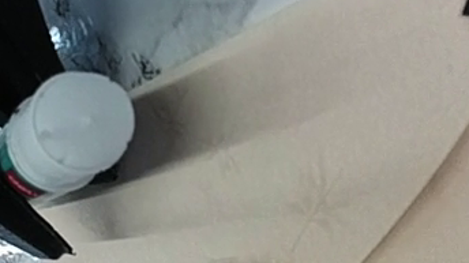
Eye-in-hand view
From the camera's view, a person staring at the envelope at (x=393, y=164) hears 'look at the white cap at (x=71, y=132)'. Which way do they turn, left or right?
left

Gust hitting the envelope at (x=393, y=164) on its centre-facing side: would it move left or right in the photo?
right

